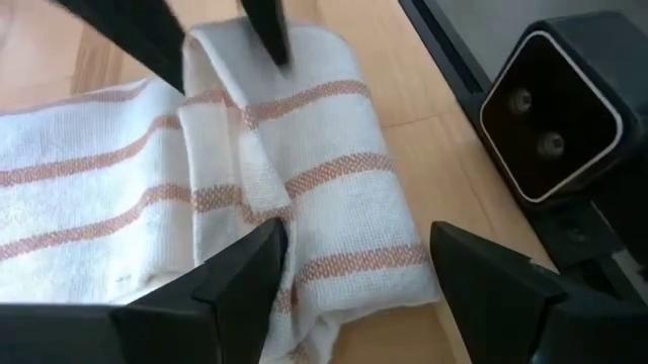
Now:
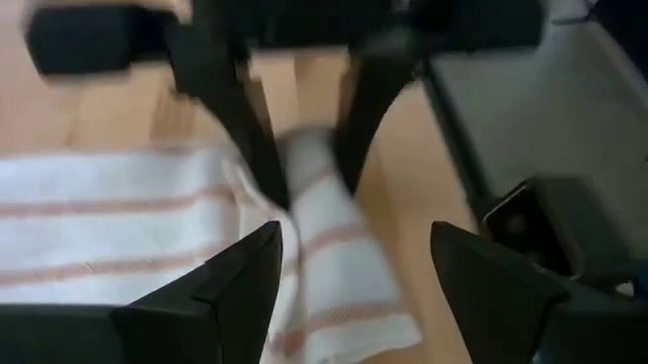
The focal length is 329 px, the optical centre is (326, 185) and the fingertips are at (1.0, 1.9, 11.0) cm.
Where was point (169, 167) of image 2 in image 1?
[108, 113]
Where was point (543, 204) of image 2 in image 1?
[562, 49]
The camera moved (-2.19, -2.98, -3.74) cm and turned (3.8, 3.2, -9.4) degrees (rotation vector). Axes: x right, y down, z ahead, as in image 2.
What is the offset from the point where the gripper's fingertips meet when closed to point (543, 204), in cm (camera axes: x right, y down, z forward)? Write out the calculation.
In image 1: (562, 49)
Lens distortion: small
With the camera's turn undone = (562, 49) rotated by (-3.8, -3.2, 9.4) degrees = (547, 115)
Disparity in y = 115 − 204 = -89 px
Pixels from centre = 115 − 185 = -70 px
Depth = (focal length × move down − pixels from centre × move ahead) ÷ disparity = (329 × (-2.98) − (-70) × (-3.74)) ÷ (-89) = (-980.42 − 261.8) ÷ (-89) = -1242.22 ÷ (-89) = 14.0 cm
Right of the camera = (x − centre x) × depth ÷ focal length = (543 − 326) × 14.0 ÷ 329 = 9.2 cm
Down from the camera = (y − centre y) × depth ÷ focal length = (204 − 185) × 14.0 ÷ 329 = 0.8 cm
Offset = (right, down, depth) − fingertips = (9.2, 0.8, 14.0) − (1.0, 1.9, 11.0) = (8.2, -1.1, 3.0) cm
Is that point where the fingertips would close? no
